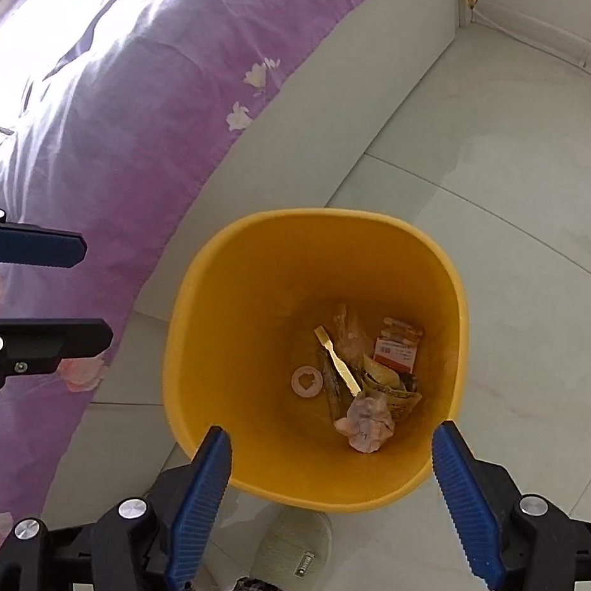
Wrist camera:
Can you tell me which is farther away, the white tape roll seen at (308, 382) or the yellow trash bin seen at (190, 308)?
The white tape roll.
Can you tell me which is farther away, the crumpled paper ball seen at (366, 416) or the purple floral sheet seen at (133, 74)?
The crumpled paper ball.
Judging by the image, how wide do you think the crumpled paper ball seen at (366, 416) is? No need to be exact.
roughly 6 centimetres
